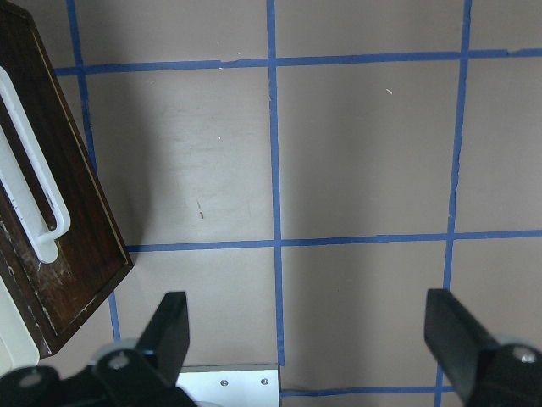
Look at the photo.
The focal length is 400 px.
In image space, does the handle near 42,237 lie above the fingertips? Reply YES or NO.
YES.

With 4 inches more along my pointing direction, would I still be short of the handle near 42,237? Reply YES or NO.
YES.

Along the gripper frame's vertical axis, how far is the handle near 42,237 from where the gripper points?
Down by 1.4 inches.

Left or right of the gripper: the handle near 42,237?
left

